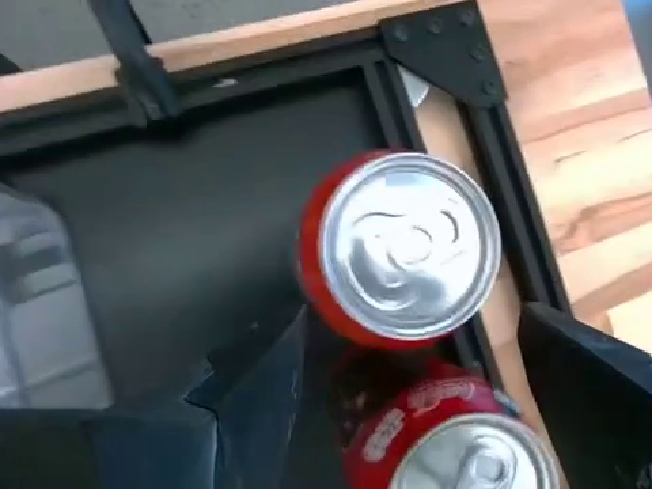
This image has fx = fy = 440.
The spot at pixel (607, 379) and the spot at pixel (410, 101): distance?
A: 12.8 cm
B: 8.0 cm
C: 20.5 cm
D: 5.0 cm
C
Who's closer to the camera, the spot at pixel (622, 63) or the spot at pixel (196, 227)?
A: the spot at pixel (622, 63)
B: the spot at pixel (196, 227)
B
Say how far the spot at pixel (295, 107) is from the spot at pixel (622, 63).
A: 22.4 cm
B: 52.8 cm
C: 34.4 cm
A
